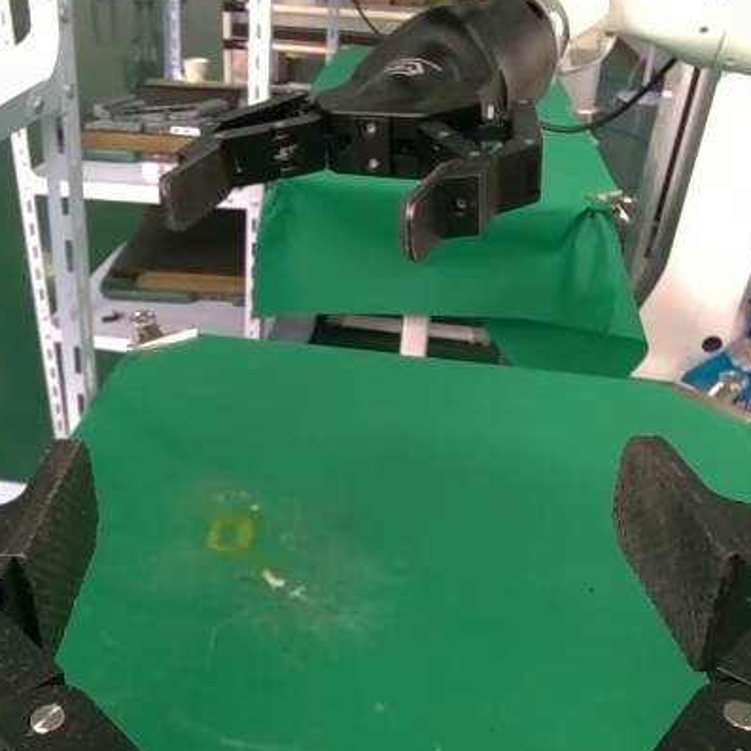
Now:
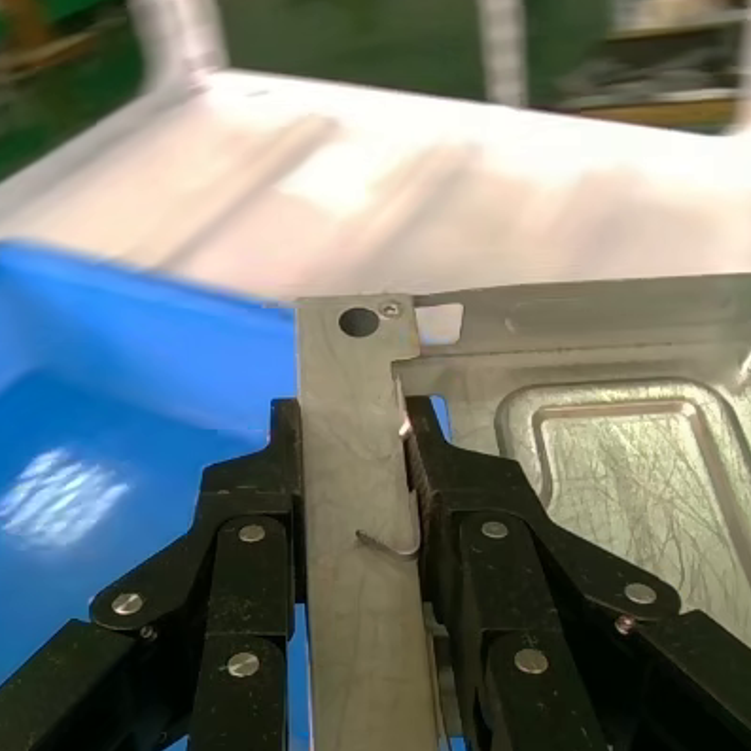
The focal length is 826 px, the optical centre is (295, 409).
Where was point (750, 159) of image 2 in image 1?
[17, 57]
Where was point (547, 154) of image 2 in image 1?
out of view
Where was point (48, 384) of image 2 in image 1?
out of view
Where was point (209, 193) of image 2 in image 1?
out of view
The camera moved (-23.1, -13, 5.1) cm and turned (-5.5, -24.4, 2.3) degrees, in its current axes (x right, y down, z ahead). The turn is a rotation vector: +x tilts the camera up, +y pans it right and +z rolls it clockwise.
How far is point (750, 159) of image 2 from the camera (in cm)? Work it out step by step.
Match in image 1: (17, 57)
Lens distortion: small
With the camera's turn undone = (17, 57) rotated by (5.5, 24.4, -2.3) degrees = (360, -16)
Disparity in x = 360 − 750 = -390 px
Pixels from centre = 360 − 295 = 65 px
Depth = (focal length × move right − pixels from centre × move ahead) ÷ disparity = (826 × (-23.1) − 65 × 5.1) ÷ (-390) = (-19080.6 − 331.5) ÷ (-390) = -19412.1 ÷ (-390) = 49.8 cm
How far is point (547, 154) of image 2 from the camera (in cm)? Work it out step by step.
Match in image 1: out of view, so can't triangulate
Estimated depth ≈ 53.8 cm
